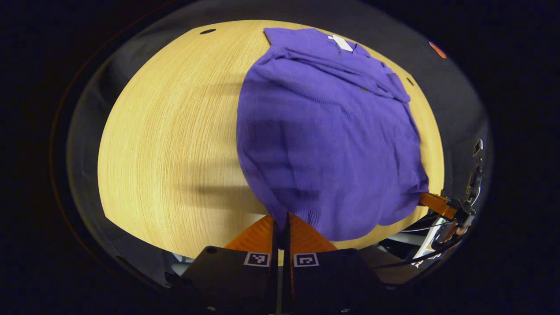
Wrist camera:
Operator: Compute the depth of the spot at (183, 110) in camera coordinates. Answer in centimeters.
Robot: The spot at (183, 110) sits about 16.7 cm away.
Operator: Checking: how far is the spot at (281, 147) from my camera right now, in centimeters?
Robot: It's roughly 16.7 cm from the lens.
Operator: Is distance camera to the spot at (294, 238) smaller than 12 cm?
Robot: yes
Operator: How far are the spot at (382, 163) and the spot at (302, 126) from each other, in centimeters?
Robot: Just about 14.9 cm.
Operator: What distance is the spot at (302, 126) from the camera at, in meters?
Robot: It's about 0.174 m away.
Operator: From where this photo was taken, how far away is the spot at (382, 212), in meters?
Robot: Around 0.171 m.
